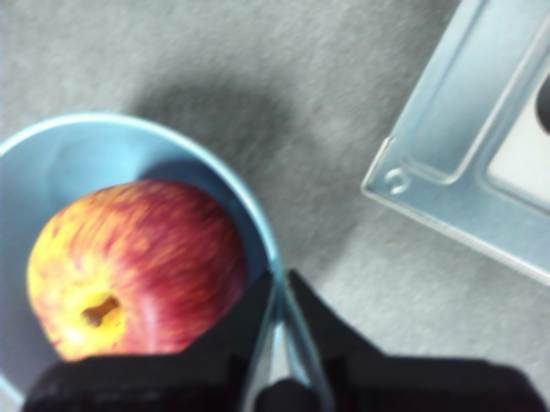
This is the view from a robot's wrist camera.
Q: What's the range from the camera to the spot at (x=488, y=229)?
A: 128 millimetres
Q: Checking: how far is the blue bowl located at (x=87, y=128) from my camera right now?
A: 137 millimetres
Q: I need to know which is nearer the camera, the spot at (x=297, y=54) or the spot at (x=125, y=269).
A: The spot at (x=125, y=269)
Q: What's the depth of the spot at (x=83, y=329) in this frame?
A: 133 millimetres
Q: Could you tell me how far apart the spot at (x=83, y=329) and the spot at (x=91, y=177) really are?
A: 62 millimetres
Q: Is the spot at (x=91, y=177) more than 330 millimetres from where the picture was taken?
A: No
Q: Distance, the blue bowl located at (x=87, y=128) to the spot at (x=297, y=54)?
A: 87 millimetres
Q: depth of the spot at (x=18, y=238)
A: 152 millimetres
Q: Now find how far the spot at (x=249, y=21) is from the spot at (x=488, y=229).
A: 123 millimetres
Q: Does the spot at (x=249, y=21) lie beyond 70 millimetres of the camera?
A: Yes
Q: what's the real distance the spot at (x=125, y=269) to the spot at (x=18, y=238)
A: 63 millimetres
